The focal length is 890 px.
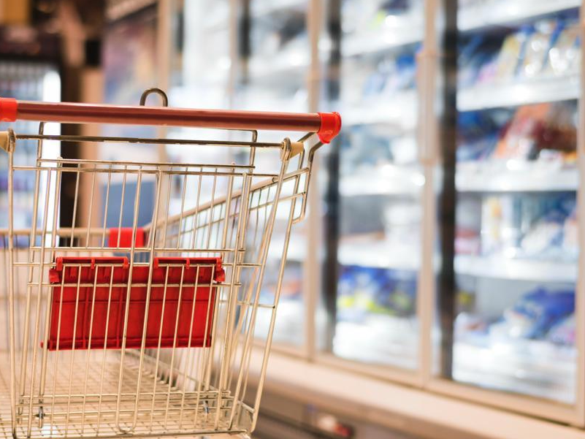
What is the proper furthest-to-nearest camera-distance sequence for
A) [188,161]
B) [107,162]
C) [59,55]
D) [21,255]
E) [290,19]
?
[59,55] > [188,161] > [290,19] > [21,255] > [107,162]

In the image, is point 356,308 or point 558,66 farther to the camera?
point 356,308

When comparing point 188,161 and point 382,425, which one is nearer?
point 382,425

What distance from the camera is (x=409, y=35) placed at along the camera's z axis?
363 centimetres

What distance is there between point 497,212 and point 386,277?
0.82 m

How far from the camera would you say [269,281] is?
15.7 feet

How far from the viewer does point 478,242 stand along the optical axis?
3.34 m

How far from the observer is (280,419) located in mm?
3518

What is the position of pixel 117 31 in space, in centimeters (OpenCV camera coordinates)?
(-123, -132, 622)

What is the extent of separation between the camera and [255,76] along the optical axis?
181 inches

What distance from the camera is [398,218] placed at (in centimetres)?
391

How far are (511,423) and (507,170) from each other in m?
0.91

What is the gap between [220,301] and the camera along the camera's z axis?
176cm

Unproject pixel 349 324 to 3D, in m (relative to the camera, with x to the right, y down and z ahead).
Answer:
(0.26, 0.48, 4.07)

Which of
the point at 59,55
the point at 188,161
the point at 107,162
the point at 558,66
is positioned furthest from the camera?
the point at 59,55

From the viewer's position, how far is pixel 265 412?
362 cm

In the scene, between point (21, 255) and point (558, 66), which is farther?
point (558, 66)

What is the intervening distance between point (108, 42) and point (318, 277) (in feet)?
10.9

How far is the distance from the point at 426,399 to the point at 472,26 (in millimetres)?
1374

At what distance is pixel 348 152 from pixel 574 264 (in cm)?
133

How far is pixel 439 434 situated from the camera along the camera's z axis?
2758mm

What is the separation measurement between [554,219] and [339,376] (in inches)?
40.6

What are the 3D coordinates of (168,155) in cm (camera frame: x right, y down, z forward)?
(-74, -38, 527)
